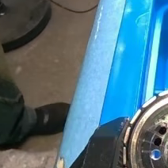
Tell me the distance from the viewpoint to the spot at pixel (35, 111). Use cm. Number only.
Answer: 108.9
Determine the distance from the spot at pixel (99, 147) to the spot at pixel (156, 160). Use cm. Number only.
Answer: 1.8
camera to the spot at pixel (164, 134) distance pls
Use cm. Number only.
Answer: 8.7
